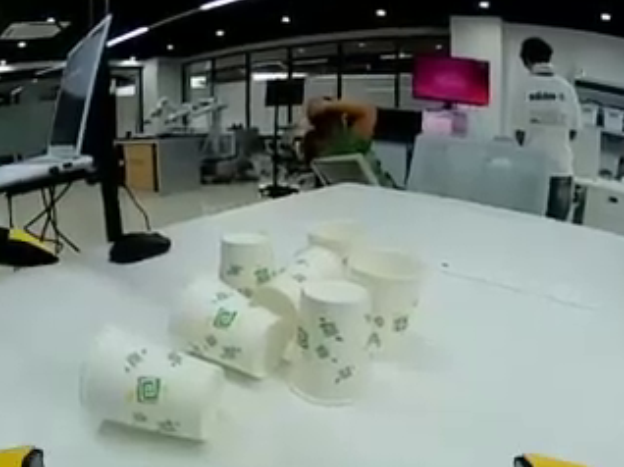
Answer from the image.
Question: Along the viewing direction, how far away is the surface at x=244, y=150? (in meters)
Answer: It's 5.396 m away.

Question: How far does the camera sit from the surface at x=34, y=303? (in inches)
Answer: That's 17.0 in.

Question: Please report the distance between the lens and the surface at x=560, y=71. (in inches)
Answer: About 164.9 in.

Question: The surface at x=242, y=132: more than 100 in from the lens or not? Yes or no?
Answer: Yes

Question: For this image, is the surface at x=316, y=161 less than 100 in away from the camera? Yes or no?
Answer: Yes

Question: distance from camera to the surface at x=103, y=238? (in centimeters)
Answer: Roughly 318.2 cm from the viewpoint.

